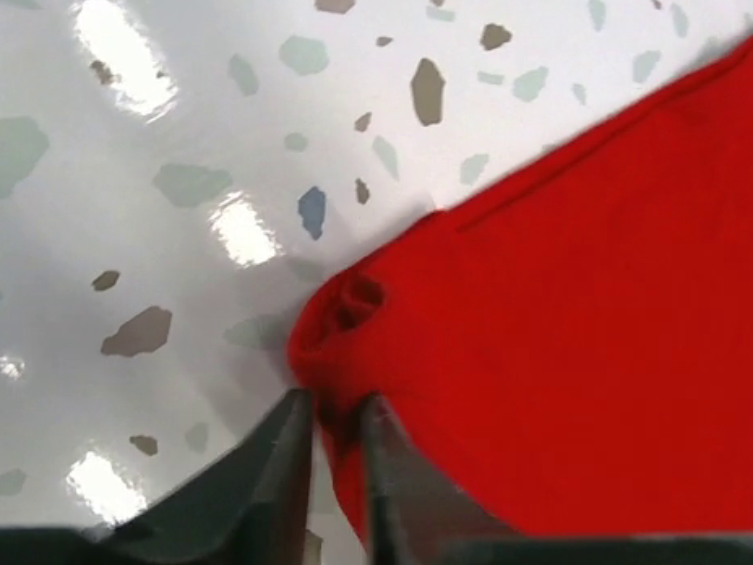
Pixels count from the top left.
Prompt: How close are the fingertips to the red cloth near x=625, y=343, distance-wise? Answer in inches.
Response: 6.2

